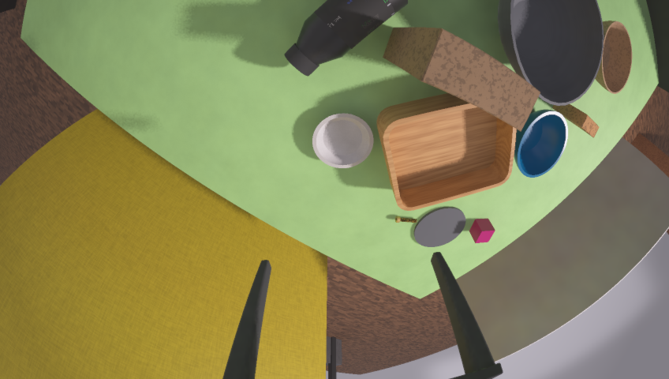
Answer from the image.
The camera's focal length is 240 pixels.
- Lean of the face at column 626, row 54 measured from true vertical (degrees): 9 degrees
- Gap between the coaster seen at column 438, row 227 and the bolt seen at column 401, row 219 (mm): 7 mm
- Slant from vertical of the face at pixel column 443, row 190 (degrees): 0 degrees
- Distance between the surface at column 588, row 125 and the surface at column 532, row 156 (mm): 95 mm
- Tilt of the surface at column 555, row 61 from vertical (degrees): 46 degrees
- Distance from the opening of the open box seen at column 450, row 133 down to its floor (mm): 34 mm
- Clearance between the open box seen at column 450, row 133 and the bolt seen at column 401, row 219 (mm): 42 mm
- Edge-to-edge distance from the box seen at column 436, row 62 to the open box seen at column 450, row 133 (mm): 5 mm
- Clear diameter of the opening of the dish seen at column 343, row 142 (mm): 56 mm
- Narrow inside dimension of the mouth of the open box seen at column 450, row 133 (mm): 104 mm
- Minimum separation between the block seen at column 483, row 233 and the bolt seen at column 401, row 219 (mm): 106 mm
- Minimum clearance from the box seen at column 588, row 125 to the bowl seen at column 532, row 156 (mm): 9 mm
